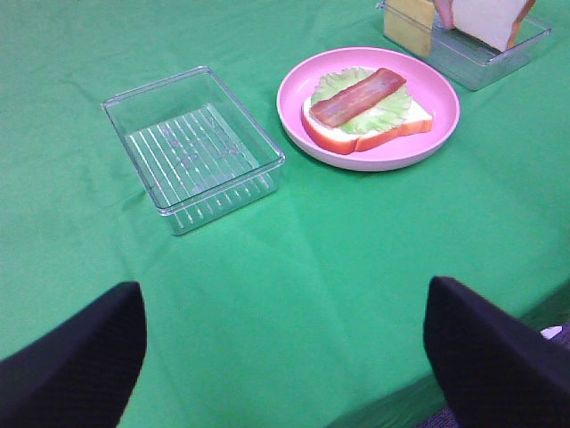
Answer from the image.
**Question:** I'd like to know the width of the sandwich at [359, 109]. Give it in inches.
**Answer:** 5 inches

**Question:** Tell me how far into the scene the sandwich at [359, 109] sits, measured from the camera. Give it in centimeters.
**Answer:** 51 centimeters

